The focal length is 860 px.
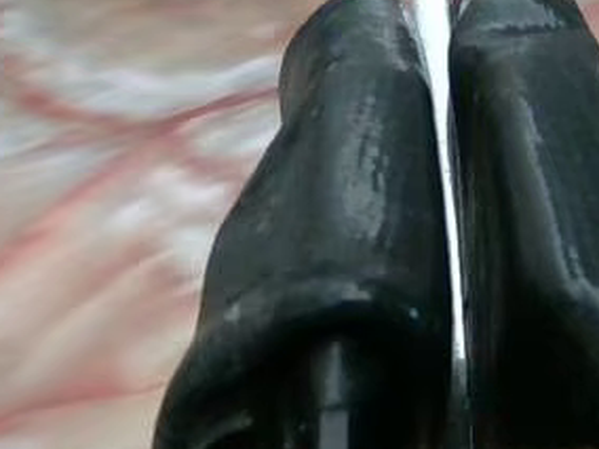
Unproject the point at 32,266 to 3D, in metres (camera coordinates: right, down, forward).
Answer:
(-0.098, 0.015, 0.337)

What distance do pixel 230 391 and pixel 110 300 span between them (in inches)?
9.65

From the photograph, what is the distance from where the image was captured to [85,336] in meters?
0.301

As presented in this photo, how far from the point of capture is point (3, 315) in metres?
0.316

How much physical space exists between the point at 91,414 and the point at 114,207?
0.114m

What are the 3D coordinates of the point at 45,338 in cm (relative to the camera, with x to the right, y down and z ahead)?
(-8.3, 3.7, 30.3)

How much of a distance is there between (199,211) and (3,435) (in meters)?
0.116

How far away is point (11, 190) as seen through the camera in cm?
38.7

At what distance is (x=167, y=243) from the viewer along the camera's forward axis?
0.339 metres

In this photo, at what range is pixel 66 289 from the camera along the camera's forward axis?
1.061 ft

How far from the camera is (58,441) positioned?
0.868ft

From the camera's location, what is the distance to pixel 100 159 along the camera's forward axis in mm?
401

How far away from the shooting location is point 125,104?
0.446 meters

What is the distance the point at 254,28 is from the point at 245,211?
44.9 centimetres

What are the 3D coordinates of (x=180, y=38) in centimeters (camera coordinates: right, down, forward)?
(-7.0, -11.0, 50.8)

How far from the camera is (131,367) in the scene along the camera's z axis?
286mm

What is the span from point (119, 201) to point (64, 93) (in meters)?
0.124
